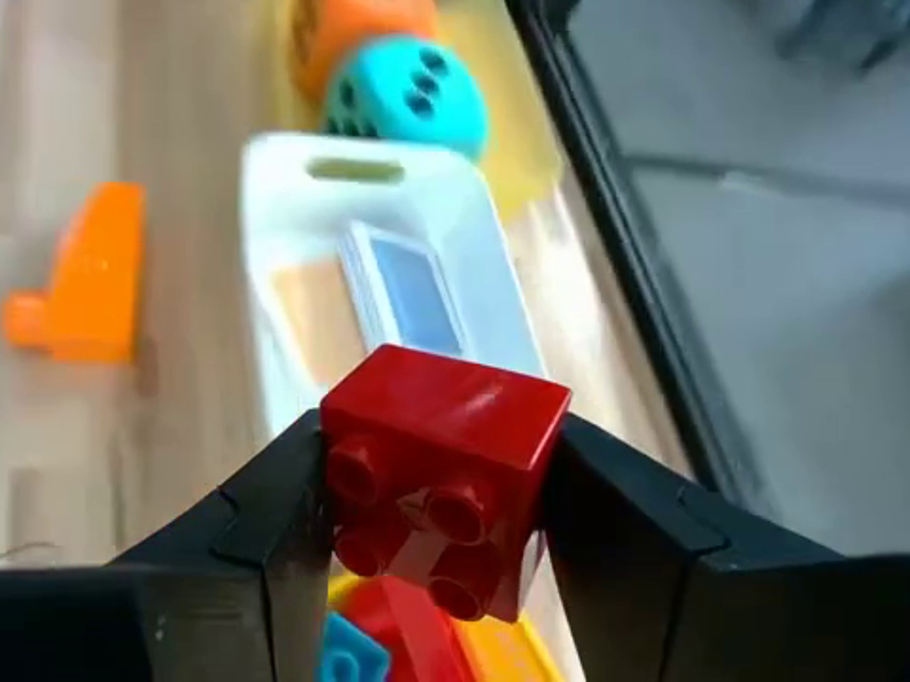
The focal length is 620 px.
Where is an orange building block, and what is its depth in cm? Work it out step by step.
Position in the image: (71, 321)
Endpoints: (64, 360), (78, 213)
Apparent span = sqrt((78 - 64)^2 + (360 - 213)^2) = 148 px
Actual span: about 7.5 cm
Depth = focal length * actual span / apparent span = 620 * 7.5 / 148 = 31.4 cm
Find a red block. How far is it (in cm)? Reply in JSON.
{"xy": [436, 423], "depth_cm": 8.5}
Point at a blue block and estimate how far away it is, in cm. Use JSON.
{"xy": [353, 654], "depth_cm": 24.5}
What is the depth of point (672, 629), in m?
0.062
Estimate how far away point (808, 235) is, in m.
2.200
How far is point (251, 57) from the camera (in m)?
0.445
